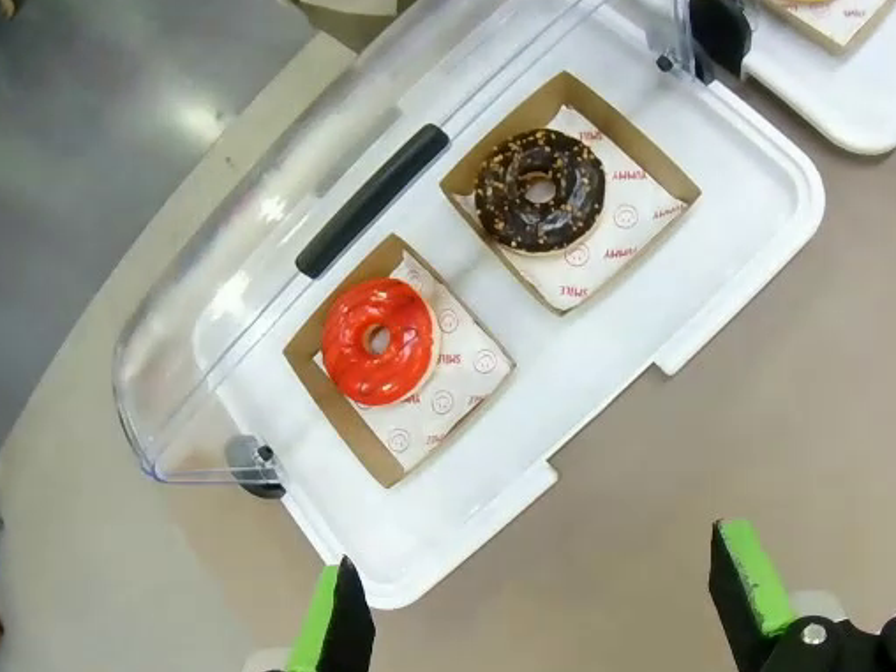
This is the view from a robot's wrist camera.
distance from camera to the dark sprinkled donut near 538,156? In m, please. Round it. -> 0.43
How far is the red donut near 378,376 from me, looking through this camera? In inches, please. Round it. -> 18
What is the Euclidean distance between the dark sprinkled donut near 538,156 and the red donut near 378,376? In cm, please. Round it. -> 19
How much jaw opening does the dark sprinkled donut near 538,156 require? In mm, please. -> 92
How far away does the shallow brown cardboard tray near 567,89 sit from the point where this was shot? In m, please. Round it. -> 0.45
